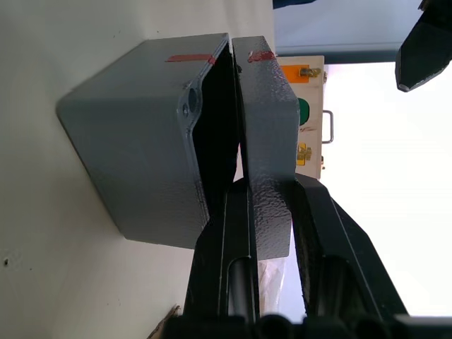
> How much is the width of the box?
Approx. 7.1 cm
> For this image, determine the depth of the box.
Approx. 8.2 cm
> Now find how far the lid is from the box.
Approx. 3.8 cm
